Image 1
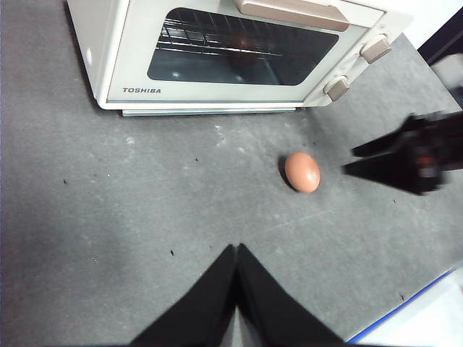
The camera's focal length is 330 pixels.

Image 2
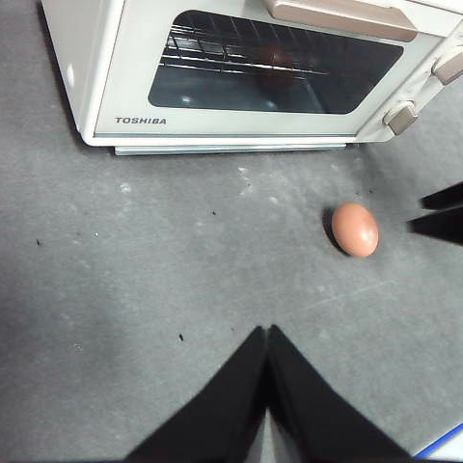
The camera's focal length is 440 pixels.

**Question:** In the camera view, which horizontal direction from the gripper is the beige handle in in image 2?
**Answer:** Right.

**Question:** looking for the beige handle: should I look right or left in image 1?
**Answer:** Right.

